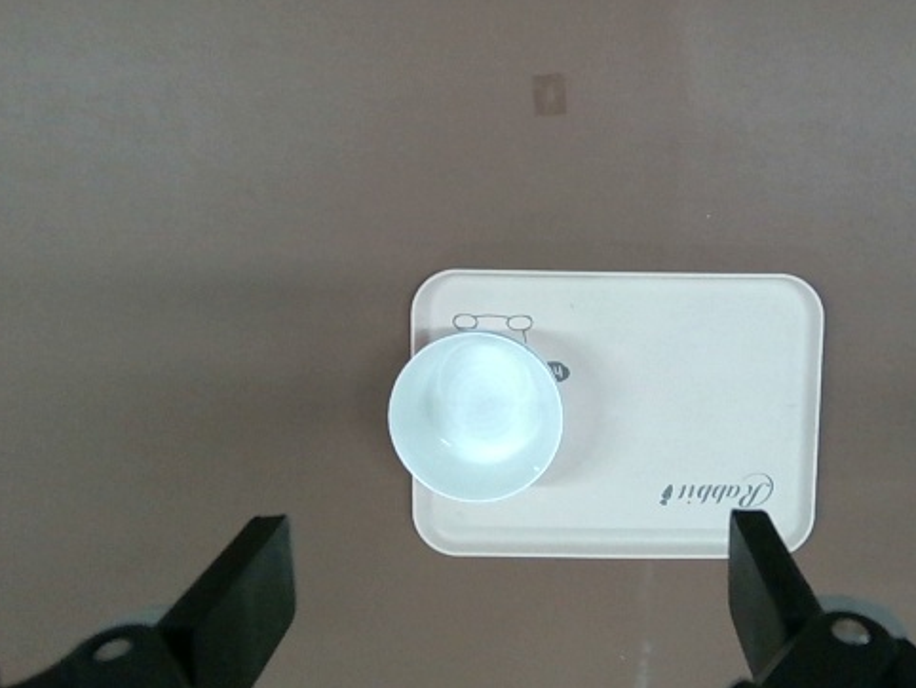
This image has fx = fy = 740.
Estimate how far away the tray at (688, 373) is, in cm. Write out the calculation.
True size ≈ 22.0 cm
Edges: (614, 555), (617, 272)
Apparent size = sqrt((617 - 614)^2 + (555 - 272)^2) = 283 px
Depth = focal length * true size / apparent size = 740 * 22.0 / 283 = 57.5 cm
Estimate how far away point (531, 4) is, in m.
0.535
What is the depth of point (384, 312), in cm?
55.5
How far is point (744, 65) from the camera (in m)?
0.539
